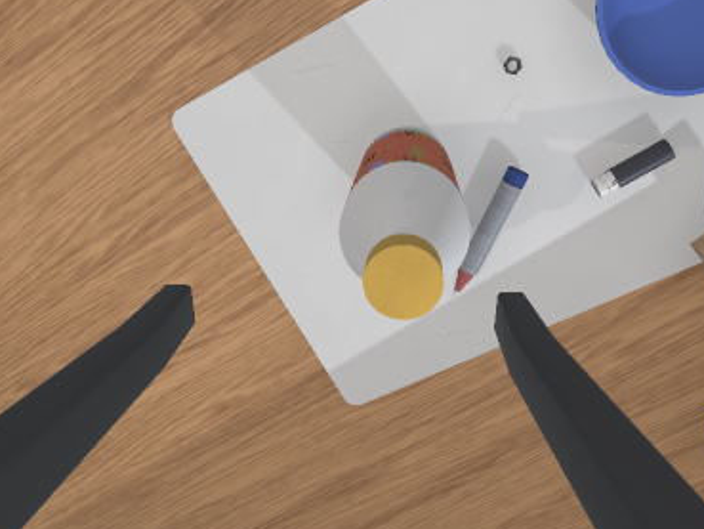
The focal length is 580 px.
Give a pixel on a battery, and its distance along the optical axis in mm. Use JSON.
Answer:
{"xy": [632, 169], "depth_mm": 355}

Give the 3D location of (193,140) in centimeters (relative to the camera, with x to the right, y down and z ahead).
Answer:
(-10.3, -8.1, 39.0)

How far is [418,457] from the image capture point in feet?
1.543

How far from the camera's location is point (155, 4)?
363 mm

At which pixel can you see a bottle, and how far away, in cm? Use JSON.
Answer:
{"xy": [405, 212], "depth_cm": 23.4}

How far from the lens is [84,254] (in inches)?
16.95

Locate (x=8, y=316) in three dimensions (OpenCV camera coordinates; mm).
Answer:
(-257, 39, 455)

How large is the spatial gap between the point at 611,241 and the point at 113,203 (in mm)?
344

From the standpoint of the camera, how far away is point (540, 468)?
0.464 meters

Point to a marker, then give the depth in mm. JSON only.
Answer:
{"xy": [491, 226], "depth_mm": 376}

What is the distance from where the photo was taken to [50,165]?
1.338ft

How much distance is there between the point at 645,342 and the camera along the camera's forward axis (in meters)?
0.415

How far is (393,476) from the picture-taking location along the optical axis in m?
0.479

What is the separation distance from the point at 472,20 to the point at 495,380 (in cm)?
25.6

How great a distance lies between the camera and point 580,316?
412 millimetres

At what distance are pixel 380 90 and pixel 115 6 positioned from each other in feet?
0.556

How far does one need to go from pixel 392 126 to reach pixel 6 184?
0.879ft
